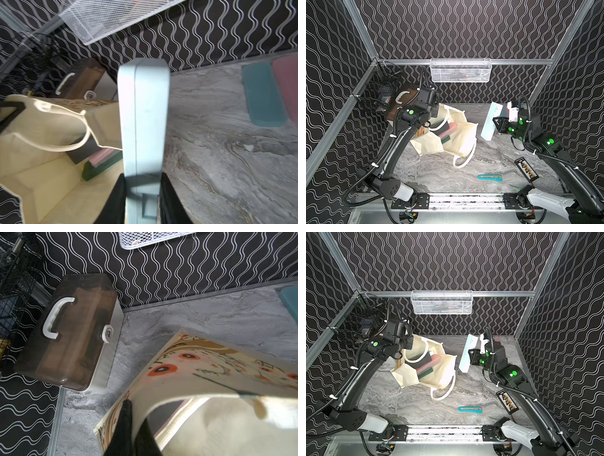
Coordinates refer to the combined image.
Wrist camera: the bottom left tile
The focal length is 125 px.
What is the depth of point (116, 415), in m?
0.11
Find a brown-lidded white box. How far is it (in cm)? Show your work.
Pixel: (74, 329)
Edge pixels: (57, 385), (92, 273)
Span in the image = √((92 - 57)² + (385 - 273)²) = 117 px
True span ≈ 31.8 cm
Depth = focal length · true span / span in the image = 125 · 31.8 / 117 = 34.0 cm
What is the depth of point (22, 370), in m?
0.30
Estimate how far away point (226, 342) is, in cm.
43.3
